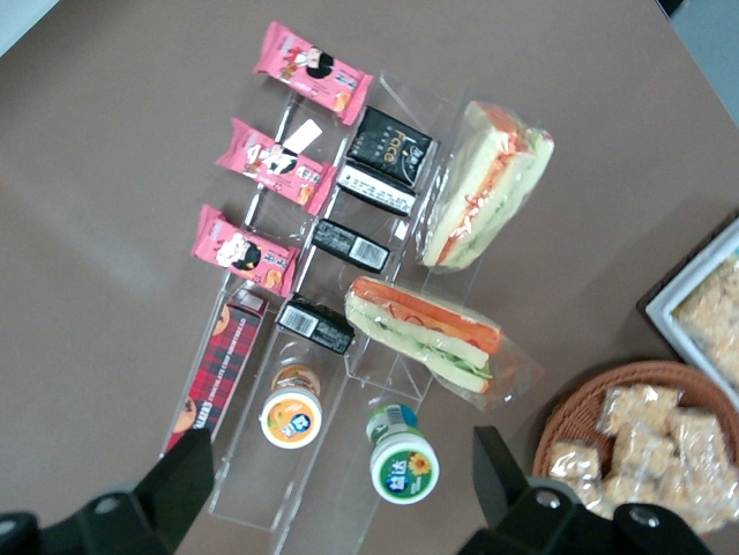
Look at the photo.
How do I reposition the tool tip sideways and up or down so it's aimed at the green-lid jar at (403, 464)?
3.2 cm to the right, 12.1 cm down
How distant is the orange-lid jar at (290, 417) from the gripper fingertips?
26.9 cm
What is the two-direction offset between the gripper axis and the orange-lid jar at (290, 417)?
6.8 cm to the left, 10.5 cm down
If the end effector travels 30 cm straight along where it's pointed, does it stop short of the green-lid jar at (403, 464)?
No
